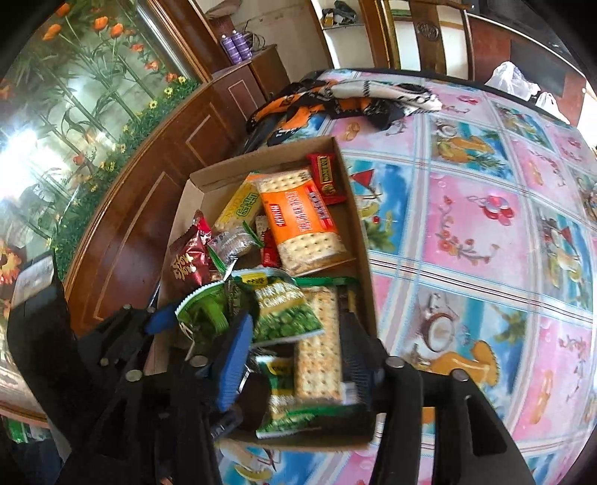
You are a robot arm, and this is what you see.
The distance of the tabletop at (466,231) from pixel (175,157) is about 1081 millimetres.
From the camera's viewpoint, the closer of the tabletop at (466,231) and the yellow pack at (239,207) is the tabletop.
The scene depth at the red bar at (327,175) is 230 millimetres.
From where the picture was taken, pixel (105,211) is about 616 millimetres away.
The direct distance between the yellow pack at (239,207) and the red bar at (327,175) works out to 101 millimetres.
